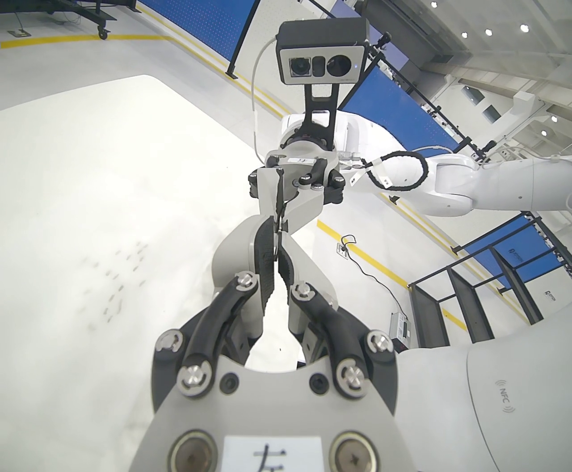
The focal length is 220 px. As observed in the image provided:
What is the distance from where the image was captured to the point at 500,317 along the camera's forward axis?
122.13 inches

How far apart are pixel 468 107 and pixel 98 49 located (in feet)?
17.06

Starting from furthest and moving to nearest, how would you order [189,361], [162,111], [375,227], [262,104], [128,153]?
[262,104], [375,227], [162,111], [128,153], [189,361]

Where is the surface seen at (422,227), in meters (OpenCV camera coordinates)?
(2.371, -0.133, 3.450)

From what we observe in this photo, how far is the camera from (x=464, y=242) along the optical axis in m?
3.59

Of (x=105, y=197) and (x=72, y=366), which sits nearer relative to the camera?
(x=72, y=366)

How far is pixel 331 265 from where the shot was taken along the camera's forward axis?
172.6 centimetres

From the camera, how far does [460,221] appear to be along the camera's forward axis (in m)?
3.40

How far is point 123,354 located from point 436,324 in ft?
7.73

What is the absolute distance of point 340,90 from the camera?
101.62 inches

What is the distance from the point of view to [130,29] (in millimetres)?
2050

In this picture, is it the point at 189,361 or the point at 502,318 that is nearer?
the point at 189,361

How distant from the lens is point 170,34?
97.87 inches

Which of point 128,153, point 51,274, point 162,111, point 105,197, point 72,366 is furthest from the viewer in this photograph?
point 162,111

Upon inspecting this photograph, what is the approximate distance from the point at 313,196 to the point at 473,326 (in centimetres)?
195.2

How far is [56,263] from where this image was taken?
0.23 meters

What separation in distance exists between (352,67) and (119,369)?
1.160ft

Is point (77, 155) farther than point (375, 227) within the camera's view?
No

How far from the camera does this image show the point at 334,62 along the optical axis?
0.15 m

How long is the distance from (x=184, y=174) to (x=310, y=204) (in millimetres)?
331

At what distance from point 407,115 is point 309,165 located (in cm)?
314.2

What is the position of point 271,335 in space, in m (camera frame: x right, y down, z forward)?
(-0.010, 0.159, 0.339)

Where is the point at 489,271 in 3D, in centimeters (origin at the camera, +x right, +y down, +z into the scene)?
(398.3, 66.4, 377.6)
